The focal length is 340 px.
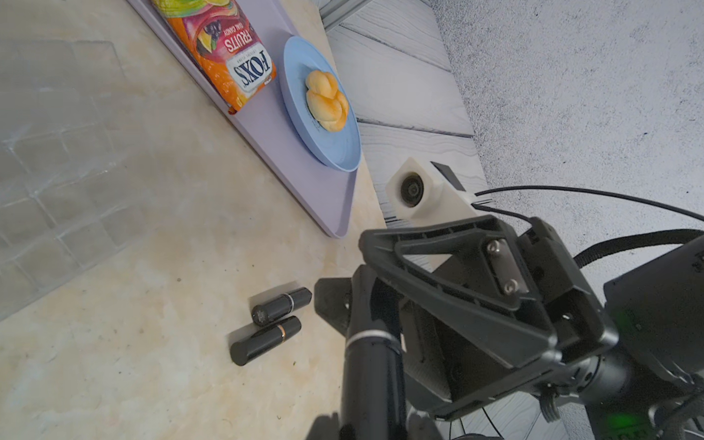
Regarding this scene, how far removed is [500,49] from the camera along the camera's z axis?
66.3 cm

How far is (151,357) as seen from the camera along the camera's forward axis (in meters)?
0.232

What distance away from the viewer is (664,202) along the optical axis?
57.4cm

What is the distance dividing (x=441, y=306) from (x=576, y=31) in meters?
0.704

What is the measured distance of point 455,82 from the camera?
0.699 metres

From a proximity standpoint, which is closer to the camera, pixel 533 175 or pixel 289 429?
pixel 289 429

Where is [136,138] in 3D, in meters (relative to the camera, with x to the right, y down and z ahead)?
(-0.166, -0.058, 0.270)

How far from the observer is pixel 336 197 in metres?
0.530

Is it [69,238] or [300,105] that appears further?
[300,105]

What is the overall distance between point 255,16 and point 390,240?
17.61 inches

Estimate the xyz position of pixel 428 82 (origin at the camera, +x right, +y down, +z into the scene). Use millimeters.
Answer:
(162, -266, 707)

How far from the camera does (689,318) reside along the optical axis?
153mm

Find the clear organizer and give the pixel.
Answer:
[0,202]

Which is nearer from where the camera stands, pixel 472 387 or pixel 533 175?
pixel 472 387

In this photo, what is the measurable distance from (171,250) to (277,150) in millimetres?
192

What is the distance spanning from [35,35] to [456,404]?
12.86 inches

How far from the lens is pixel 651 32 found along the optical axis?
0.558 meters

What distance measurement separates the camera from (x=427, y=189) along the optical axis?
20.0 centimetres

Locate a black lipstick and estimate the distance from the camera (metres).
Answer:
(373, 384), 0.100 metres
